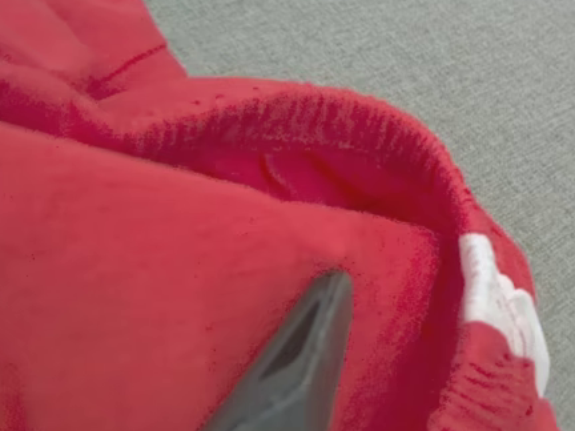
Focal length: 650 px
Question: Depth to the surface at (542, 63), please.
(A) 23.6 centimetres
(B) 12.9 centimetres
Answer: (A) 23.6 centimetres

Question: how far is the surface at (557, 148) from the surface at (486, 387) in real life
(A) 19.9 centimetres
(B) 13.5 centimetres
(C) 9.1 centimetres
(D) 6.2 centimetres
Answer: (B) 13.5 centimetres

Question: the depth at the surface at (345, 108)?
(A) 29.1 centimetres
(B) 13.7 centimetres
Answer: (B) 13.7 centimetres

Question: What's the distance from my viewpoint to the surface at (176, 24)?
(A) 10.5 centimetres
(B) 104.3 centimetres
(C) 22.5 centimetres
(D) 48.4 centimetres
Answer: (C) 22.5 centimetres

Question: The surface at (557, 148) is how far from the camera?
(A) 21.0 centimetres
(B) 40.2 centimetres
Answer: (A) 21.0 centimetres

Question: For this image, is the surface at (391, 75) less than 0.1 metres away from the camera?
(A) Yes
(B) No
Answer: (B) No

